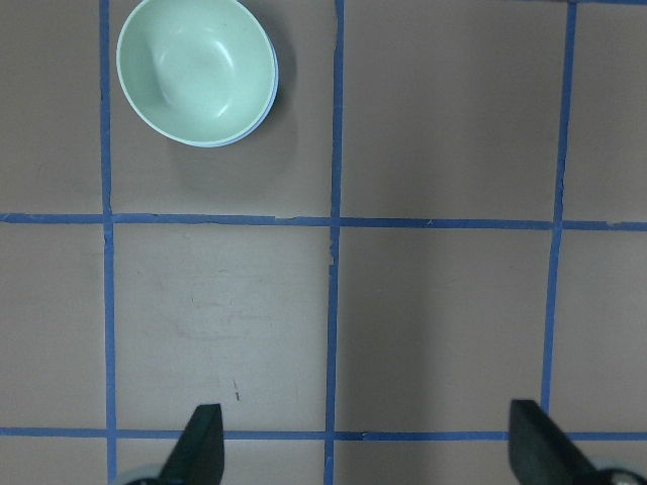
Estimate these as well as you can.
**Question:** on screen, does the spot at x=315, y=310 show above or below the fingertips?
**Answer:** above

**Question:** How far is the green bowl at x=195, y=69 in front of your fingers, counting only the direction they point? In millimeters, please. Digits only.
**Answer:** 342

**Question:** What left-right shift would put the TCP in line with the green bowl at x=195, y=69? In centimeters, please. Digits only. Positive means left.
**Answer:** 14.8

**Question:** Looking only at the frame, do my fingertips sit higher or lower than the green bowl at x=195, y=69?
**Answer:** lower

